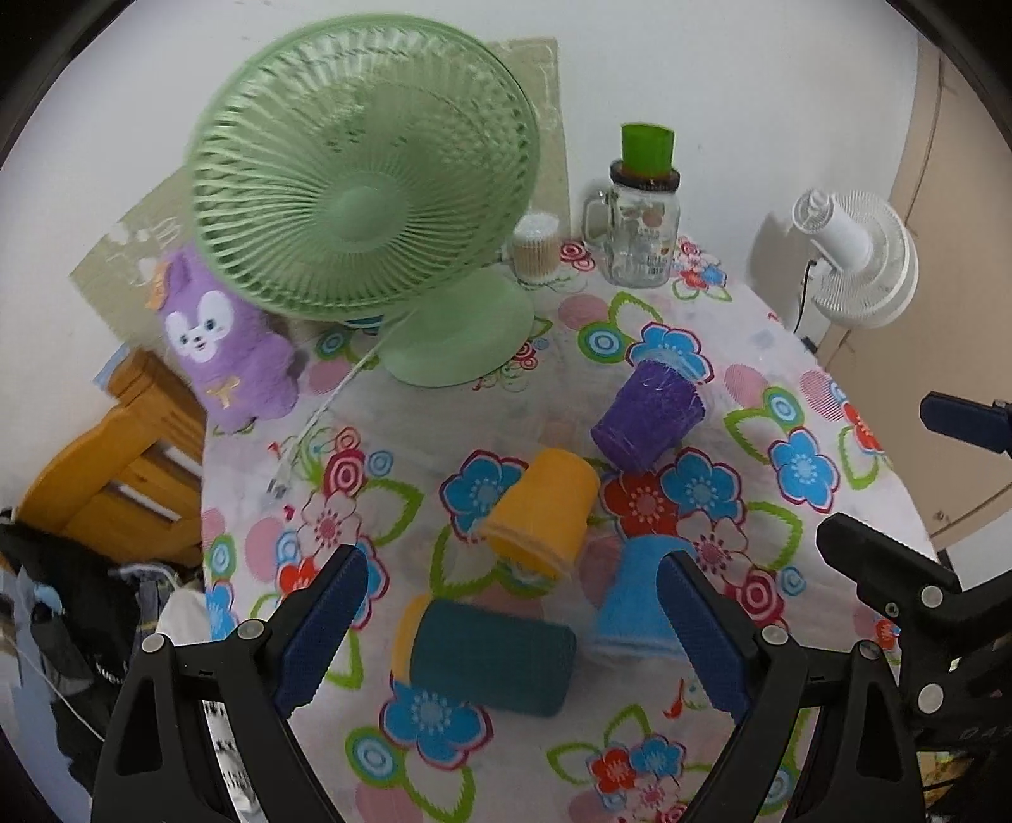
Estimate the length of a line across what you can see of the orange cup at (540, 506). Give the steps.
True size ≈ 6.1 cm
Endpoints: (513, 485), (585, 541)
Size in the image = √((585 − 513)² + (541 − 485)²) = 91 px
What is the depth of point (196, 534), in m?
0.577
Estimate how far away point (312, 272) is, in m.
0.199
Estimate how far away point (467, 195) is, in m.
0.186
